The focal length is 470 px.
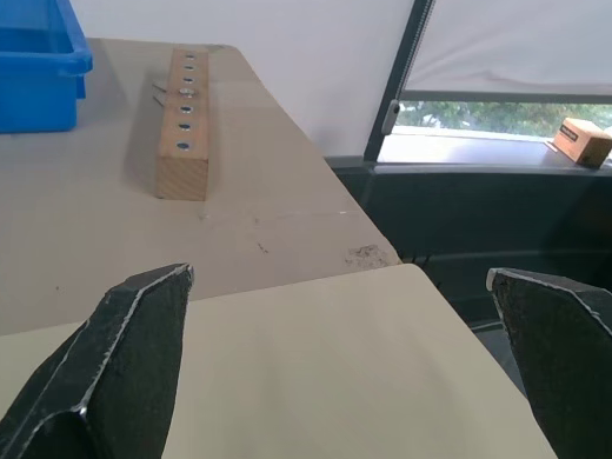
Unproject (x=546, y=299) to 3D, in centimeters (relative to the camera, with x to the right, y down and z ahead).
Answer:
(4.2, 1.2, 8.2)

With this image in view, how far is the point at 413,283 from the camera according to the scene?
11.43 inches

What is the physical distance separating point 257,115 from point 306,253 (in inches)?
7.75

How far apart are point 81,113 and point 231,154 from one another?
12.6 centimetres

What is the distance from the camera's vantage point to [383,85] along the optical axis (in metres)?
0.96

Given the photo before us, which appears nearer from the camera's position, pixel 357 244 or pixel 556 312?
pixel 556 312

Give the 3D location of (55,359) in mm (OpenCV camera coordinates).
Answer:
(-34, 18, 63)

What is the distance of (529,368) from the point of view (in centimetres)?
8.8

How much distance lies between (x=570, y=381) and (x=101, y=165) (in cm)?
31.8

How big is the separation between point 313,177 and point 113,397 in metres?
0.32

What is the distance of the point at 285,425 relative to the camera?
0.606 ft

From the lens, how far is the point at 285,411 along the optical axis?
0.624 feet

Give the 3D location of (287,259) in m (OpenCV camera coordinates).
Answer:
(-0.011, 0.018, 0.287)

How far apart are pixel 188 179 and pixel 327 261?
10.5cm

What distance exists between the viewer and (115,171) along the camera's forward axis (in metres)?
0.32

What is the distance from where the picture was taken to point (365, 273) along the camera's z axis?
288mm

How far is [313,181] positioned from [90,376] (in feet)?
1.04

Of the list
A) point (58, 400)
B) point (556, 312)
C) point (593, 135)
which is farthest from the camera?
point (593, 135)

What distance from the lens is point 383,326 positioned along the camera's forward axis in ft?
0.82

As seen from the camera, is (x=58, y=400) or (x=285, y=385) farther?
(x=285, y=385)

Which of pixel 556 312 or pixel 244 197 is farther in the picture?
pixel 244 197

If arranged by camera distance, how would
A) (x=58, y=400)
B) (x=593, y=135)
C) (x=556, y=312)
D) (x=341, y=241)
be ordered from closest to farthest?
(x=58, y=400) < (x=556, y=312) < (x=341, y=241) < (x=593, y=135)

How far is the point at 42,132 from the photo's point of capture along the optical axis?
1.113 ft
